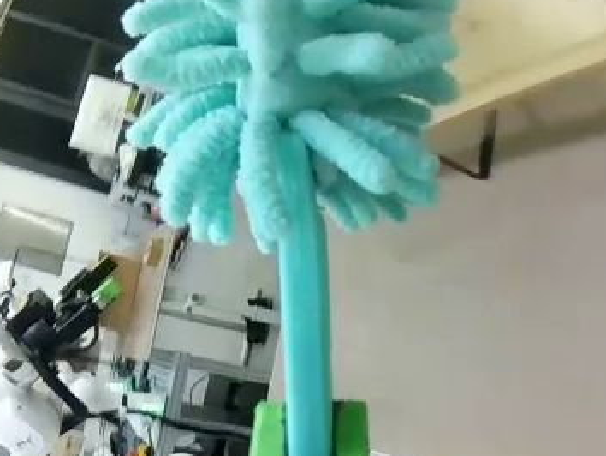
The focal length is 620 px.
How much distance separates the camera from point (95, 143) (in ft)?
16.084

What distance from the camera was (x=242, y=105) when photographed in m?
0.119

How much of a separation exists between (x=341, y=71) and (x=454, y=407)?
0.772 metres

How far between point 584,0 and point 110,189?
19.556 ft

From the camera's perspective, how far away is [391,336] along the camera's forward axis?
0.979 metres

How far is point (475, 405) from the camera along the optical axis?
0.769 meters

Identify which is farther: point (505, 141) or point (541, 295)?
point (505, 141)

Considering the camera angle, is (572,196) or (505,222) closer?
(572,196)

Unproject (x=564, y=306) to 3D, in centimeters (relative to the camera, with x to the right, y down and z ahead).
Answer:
(31.1, 8.9, 68.7)

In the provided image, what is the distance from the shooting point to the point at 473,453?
745 mm

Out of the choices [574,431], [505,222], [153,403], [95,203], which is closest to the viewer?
[574,431]

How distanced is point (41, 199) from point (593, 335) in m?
6.067

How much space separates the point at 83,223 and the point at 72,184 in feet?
1.372

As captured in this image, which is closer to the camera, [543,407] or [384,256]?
[543,407]

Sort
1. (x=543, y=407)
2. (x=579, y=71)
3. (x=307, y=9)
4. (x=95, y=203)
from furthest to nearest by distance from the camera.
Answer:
1. (x=95, y=203)
2. (x=543, y=407)
3. (x=579, y=71)
4. (x=307, y=9)

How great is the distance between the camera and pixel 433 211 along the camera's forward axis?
97.2 cm

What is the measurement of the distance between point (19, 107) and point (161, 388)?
4.360m

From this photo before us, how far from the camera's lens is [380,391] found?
3.152 ft

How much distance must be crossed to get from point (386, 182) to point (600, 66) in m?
0.518

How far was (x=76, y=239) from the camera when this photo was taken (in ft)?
19.805

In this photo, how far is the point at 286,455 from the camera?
0.119 meters

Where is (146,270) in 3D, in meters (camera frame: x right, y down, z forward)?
(-0.671, 0.175, 2.587)

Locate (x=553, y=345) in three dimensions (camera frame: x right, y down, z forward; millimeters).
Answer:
(298, 136, 683)
